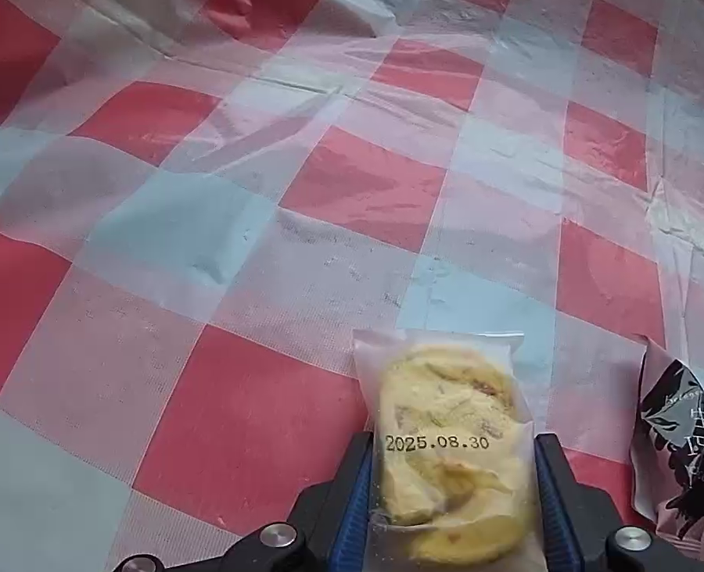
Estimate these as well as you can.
Which object has the greater depth, pixel [181, 101] or pixel [296, 505]? -> pixel [181, 101]
Which object has the greater depth, pixel [353, 477] or pixel [490, 161]? -> pixel [490, 161]
Which object has the greater depth, pixel [281, 382] or pixel [393, 496]? -> pixel [281, 382]
i need the depth for pixel [471, 140]
Answer in cm. -> 22.7 centimetres
I need the actual distance from pixel [181, 101] to pixel [471, 140], not the on-screen one. Answer in cm. -> 14.4 centimetres
